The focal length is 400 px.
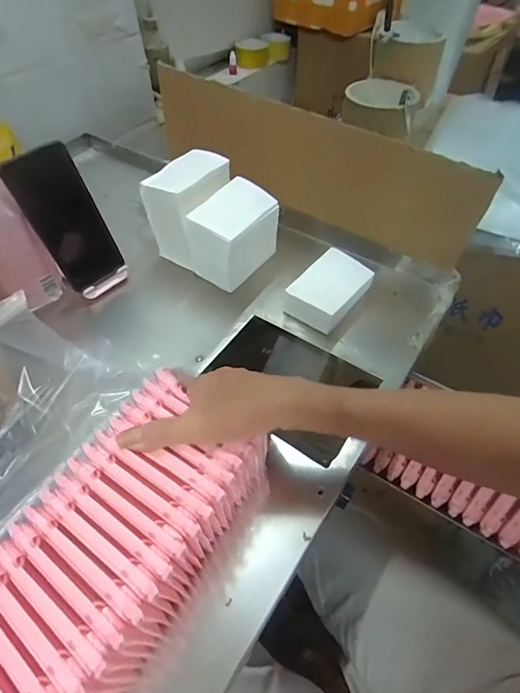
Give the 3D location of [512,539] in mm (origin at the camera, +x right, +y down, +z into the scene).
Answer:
(267, 205, 428)

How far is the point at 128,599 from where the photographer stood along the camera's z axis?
256mm

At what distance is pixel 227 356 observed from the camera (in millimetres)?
635

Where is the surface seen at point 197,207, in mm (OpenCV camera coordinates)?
(-76, -168, 490)

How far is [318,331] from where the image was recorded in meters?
0.487

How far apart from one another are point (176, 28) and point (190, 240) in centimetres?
105.5

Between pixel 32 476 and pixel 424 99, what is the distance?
2.347ft

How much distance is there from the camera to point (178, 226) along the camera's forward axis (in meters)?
0.509

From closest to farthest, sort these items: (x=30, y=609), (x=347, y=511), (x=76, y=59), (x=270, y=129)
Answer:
(x=30, y=609)
(x=270, y=129)
(x=347, y=511)
(x=76, y=59)

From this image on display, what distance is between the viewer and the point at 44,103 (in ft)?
2.192

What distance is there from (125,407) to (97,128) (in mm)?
655

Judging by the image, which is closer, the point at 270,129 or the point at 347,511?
the point at 270,129

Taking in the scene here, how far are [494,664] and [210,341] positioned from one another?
456mm

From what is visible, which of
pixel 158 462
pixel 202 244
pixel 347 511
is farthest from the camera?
pixel 347 511

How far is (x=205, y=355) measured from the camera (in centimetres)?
47.8

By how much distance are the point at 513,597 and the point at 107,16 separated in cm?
140.1

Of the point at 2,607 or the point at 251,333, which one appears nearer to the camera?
the point at 2,607

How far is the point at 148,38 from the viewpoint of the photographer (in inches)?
35.06

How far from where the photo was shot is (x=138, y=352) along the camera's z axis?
1.581 feet

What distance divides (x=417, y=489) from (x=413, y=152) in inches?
15.06

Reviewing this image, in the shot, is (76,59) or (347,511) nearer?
(347,511)

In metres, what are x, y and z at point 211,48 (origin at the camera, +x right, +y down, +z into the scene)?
(-0.142, -0.885, 1.197)

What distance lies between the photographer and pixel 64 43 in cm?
66.4
